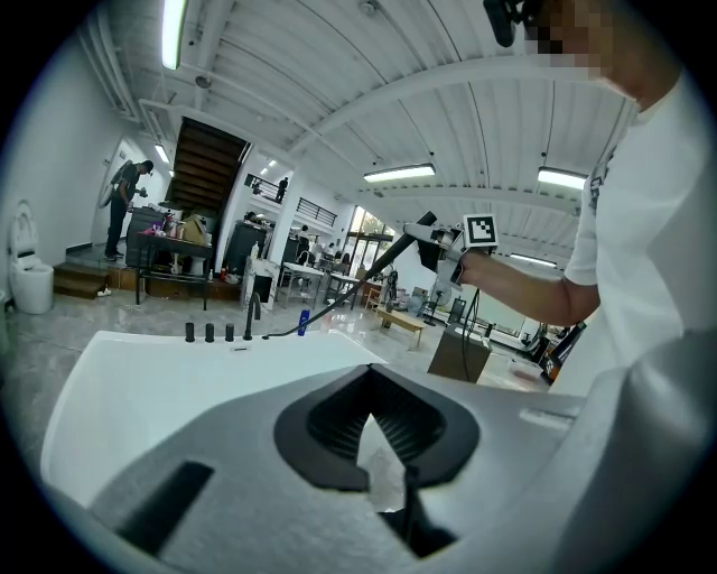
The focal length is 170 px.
Of the two, pixel 411,274 and pixel 261,272, the one nearest the camera is pixel 261,272.
In this photo, of pixel 486,188 and pixel 489,206, the more distant one is pixel 489,206.
Pixel 306,281 lies at a distance from pixel 261,272 of about 195 centimetres.
Relative to the camera, pixel 306,281 sits at a depth of 428 centimetres.
From where the picture was taken, pixel 359,140 is about 206 centimetres away.
